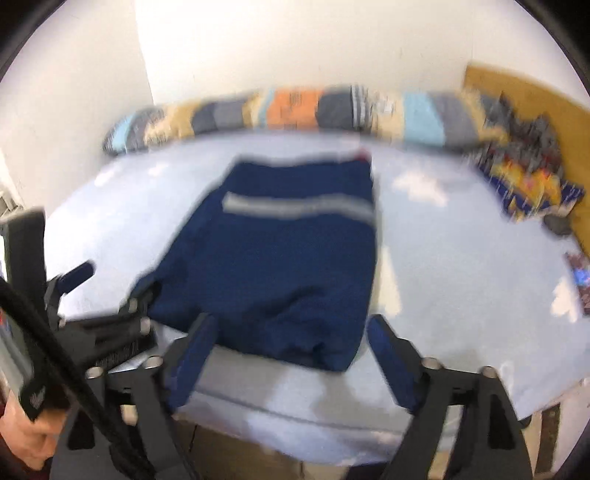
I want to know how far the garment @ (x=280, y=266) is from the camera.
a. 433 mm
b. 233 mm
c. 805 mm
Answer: b.
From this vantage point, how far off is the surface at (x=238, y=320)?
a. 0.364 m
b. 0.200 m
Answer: b.
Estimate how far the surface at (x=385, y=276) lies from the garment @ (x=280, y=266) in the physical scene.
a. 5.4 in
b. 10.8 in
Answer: a.
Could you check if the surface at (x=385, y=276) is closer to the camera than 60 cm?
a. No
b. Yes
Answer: b.
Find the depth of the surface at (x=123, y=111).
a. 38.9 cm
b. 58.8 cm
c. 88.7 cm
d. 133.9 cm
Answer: c.
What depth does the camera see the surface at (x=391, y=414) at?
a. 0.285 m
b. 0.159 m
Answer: b.
